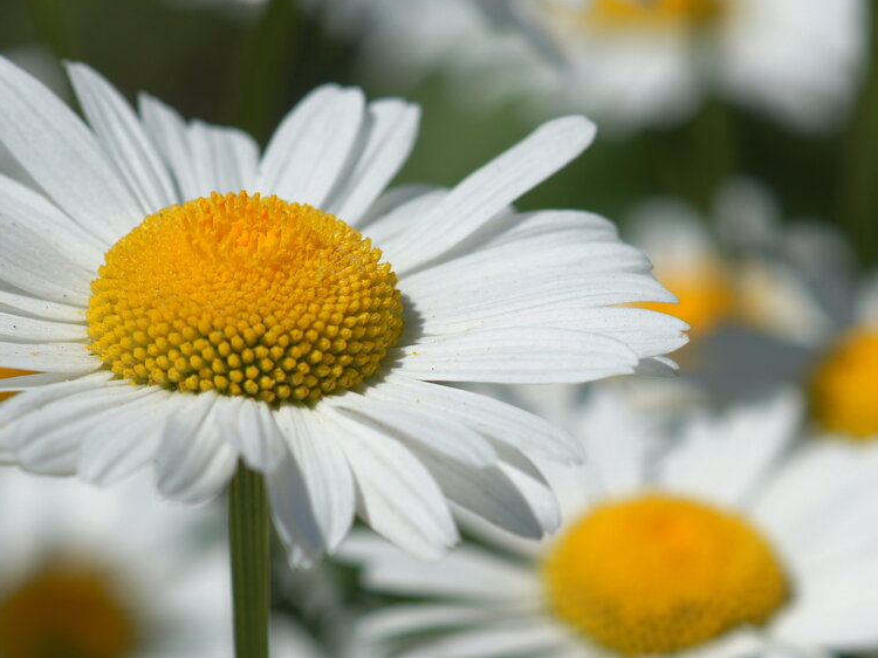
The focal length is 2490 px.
### Tell me the distance from the viewpoint to the pollen covered disc florets at (246, 302). (Unit: cm) Round it.
17

